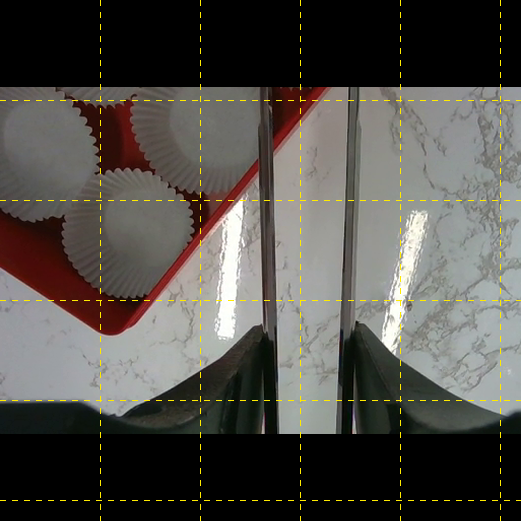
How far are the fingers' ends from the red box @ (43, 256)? 17.6 cm
